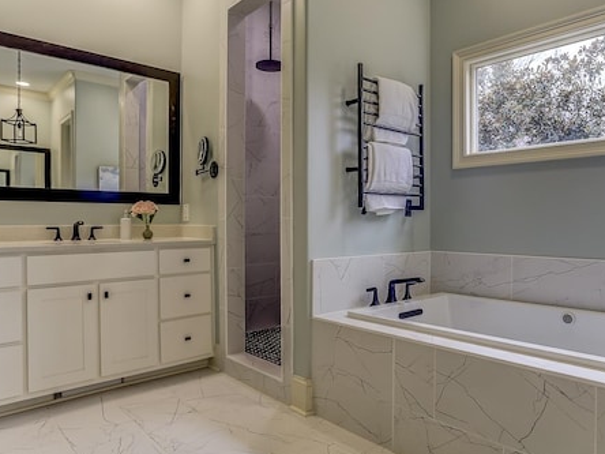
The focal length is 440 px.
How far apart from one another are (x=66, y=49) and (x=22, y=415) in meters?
2.16

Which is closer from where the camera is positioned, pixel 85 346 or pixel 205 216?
pixel 85 346

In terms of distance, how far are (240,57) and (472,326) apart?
2.32 m

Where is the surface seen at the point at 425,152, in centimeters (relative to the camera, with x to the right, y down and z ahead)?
(86, -52, 296)

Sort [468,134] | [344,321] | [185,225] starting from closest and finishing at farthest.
[344,321] → [468,134] → [185,225]

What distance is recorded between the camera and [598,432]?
1.35 m

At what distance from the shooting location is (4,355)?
2.30 m

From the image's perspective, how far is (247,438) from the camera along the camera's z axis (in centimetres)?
209

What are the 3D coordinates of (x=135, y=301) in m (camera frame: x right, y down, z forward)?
(-1.00, 0.45, 2.73)

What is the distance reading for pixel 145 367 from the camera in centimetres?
277

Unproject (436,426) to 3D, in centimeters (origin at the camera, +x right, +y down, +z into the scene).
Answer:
(55, 80, 177)

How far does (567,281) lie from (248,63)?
297 cm

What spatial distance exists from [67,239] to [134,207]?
44 cm

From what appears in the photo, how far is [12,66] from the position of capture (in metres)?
2.68

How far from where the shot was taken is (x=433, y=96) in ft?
9.70

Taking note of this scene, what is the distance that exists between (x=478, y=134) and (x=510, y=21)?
0.70 meters

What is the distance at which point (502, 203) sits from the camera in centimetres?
262

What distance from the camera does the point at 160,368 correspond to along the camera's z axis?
9.39 feet

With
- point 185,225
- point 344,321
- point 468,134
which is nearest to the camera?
point 344,321

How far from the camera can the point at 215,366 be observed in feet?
10.1

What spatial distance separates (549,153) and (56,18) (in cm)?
315

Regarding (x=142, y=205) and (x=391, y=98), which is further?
(x=142, y=205)

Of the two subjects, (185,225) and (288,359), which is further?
(185,225)
